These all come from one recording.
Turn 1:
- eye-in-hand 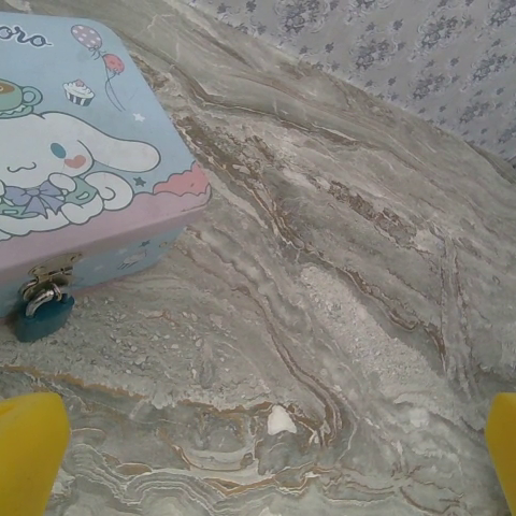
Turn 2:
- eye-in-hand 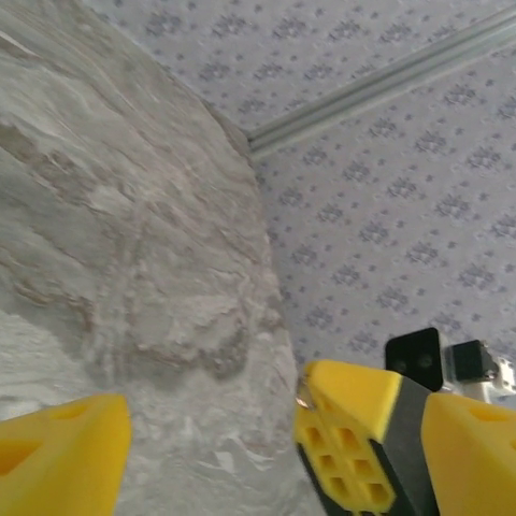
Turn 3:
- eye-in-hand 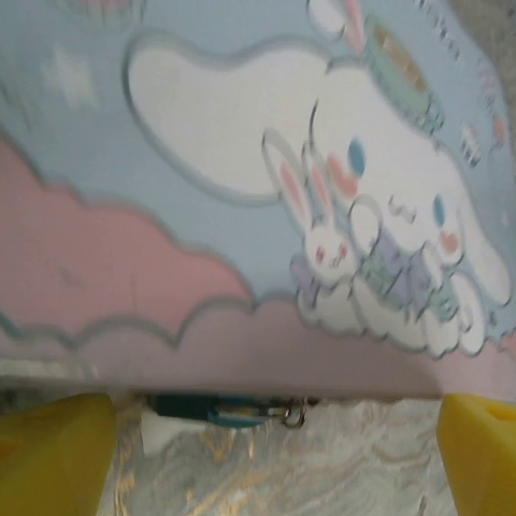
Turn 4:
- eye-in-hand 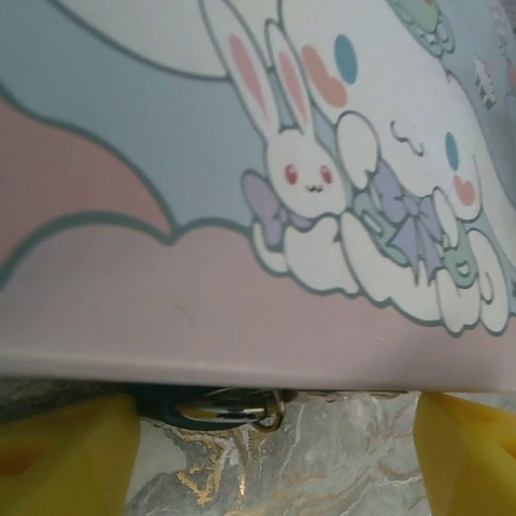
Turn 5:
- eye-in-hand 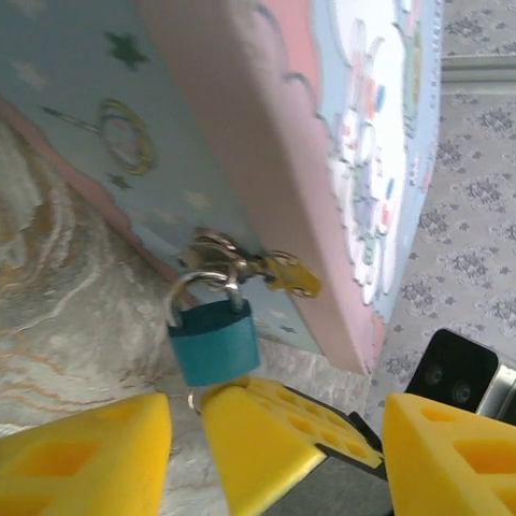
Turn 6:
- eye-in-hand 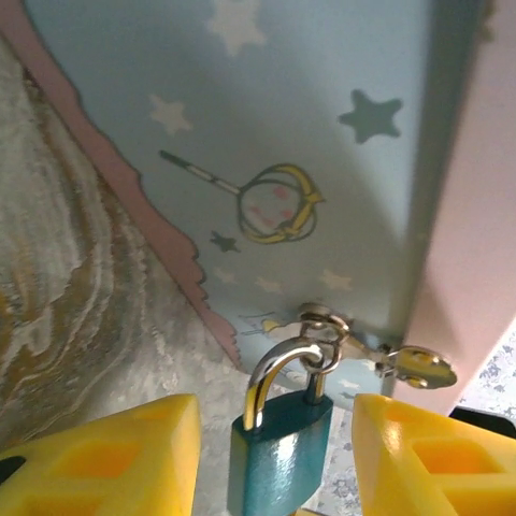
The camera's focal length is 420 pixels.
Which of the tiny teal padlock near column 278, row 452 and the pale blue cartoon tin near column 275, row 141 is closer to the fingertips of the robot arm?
Closer one's the tiny teal padlock.
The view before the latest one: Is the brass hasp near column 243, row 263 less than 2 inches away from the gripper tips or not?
Yes
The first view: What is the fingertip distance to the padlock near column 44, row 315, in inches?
Around 5.9 inches, I'd say.
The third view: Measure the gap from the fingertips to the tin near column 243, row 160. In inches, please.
It's 2.3 inches.
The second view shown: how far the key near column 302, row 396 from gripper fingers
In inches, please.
It measures 3.8 inches.
